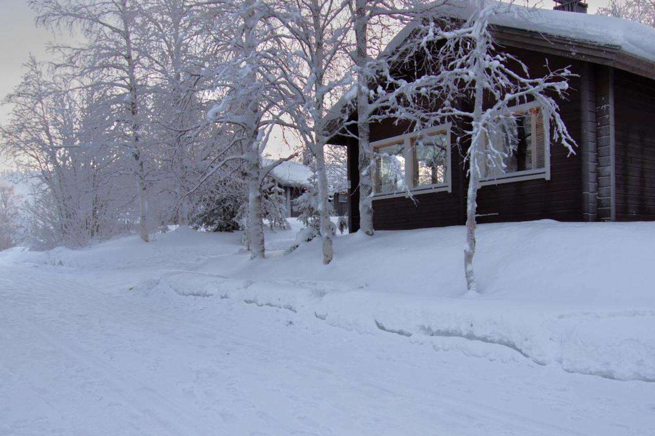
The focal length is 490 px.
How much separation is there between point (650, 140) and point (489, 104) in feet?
11.4

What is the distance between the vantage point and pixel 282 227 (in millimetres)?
26965

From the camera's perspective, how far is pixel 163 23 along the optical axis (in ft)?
47.8

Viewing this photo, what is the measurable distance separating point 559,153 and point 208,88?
7.36 meters

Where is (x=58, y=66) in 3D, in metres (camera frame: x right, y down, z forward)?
(-10.04, -5.62, 19.81)

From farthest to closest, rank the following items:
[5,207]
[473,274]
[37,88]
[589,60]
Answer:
[5,207], [37,88], [589,60], [473,274]

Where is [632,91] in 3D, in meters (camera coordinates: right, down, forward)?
(6.41, -2.63, 10.27)

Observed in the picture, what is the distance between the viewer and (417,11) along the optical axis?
10.6 metres

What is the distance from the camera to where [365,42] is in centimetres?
1196

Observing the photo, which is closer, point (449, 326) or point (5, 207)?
point (449, 326)

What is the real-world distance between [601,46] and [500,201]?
3.60 metres

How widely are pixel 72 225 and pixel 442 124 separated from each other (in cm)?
2214

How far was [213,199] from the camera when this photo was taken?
22770 millimetres

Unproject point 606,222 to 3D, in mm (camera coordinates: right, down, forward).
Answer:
(5253, 86, 9029)

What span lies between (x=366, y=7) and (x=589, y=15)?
15.3ft

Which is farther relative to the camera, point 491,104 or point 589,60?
point 491,104

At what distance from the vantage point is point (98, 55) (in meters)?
19.2

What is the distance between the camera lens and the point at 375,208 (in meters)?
14.7

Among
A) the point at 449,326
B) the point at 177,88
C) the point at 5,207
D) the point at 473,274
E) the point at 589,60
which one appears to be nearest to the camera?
the point at 449,326

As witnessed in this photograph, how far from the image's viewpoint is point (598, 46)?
8.79 meters

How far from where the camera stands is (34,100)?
24.6 meters

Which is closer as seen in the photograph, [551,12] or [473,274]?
[473,274]

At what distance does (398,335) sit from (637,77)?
26.7 ft
